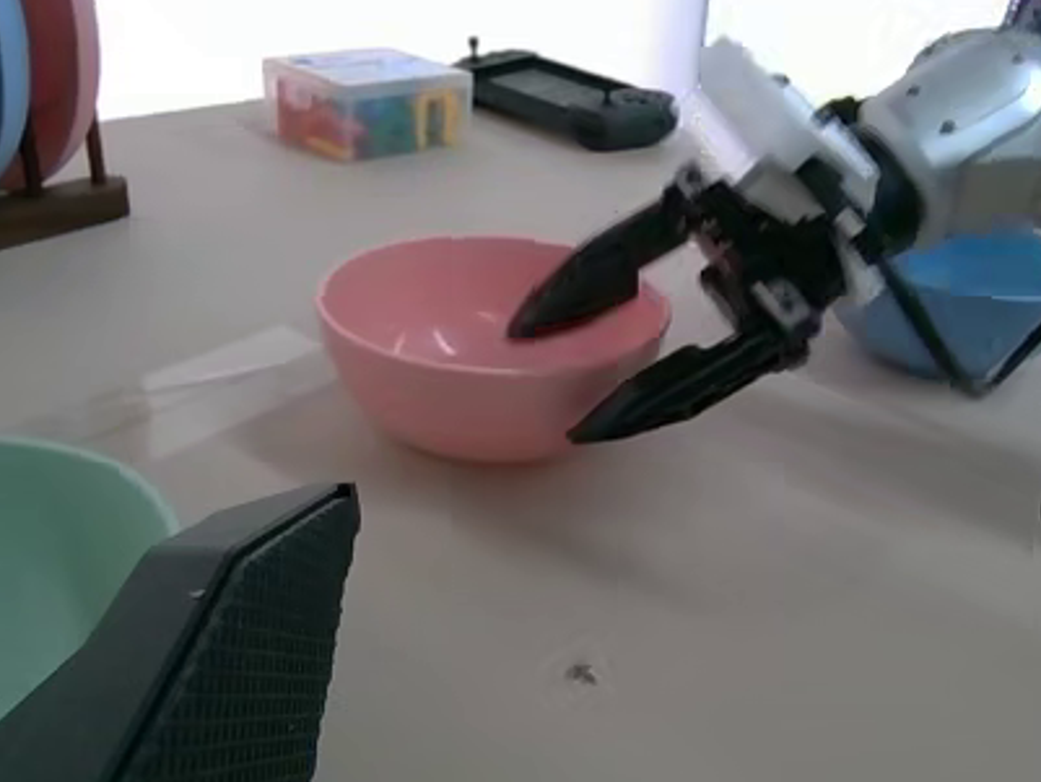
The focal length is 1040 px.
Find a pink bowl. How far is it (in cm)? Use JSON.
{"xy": [419, 310], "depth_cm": 42.7}
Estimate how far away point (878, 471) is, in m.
0.399
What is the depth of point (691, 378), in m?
0.337
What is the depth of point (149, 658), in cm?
6.6
